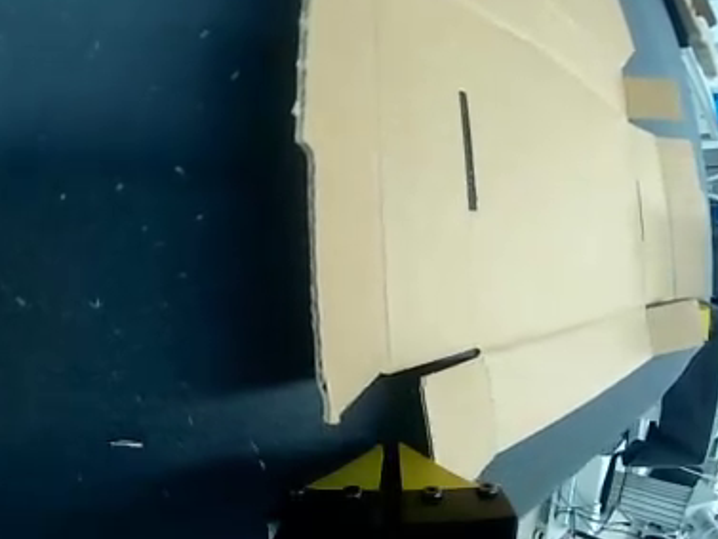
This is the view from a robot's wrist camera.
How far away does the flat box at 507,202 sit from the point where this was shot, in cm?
approximately 14.0cm
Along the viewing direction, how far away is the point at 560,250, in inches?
approximately 6.3in
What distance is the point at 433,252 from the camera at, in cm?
approximately 11.8cm
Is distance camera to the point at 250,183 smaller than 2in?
no
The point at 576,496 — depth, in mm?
approximately 1353mm
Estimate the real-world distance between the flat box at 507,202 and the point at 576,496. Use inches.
approximately 70.9in
